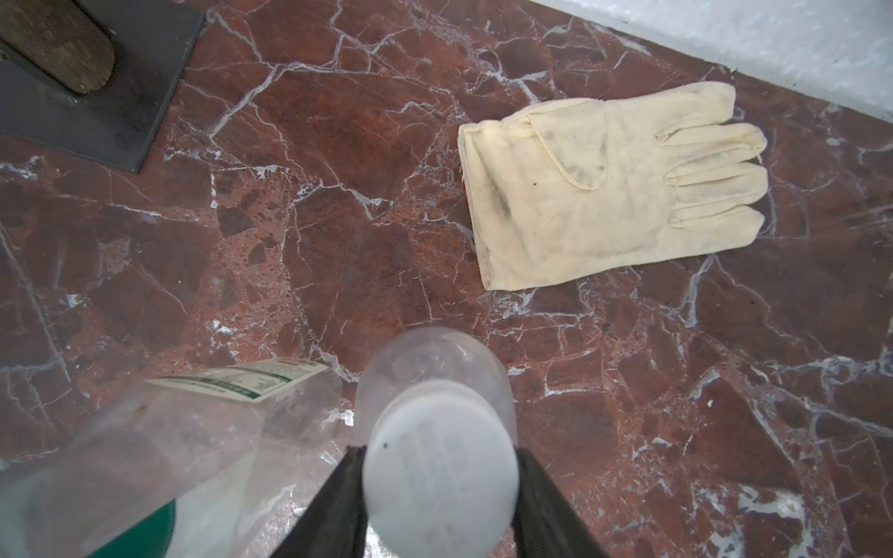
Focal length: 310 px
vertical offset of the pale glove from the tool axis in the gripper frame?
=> 4.0 centimeters up
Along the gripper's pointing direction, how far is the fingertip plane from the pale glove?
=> 20.5 centimeters
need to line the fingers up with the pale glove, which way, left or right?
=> right
